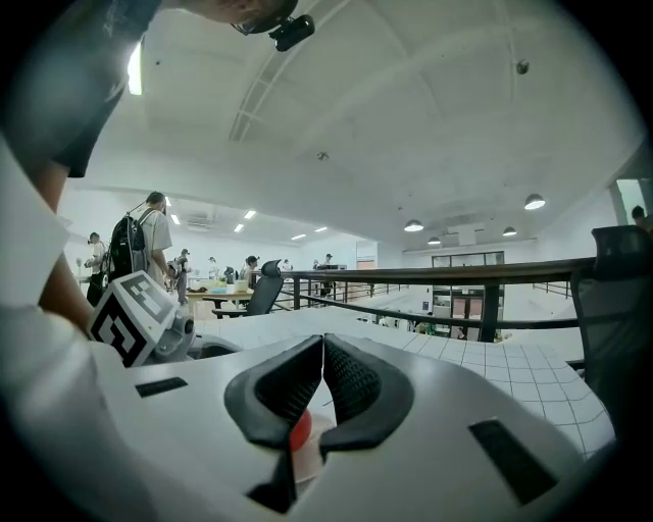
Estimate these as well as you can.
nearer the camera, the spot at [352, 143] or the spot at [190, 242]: The spot at [352, 143]
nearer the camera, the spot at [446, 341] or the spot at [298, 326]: The spot at [446, 341]
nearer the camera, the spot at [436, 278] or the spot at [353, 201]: The spot at [436, 278]
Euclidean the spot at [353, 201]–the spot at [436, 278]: 3.82 m
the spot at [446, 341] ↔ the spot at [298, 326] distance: 0.60 m
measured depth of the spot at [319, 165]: 3.26 m
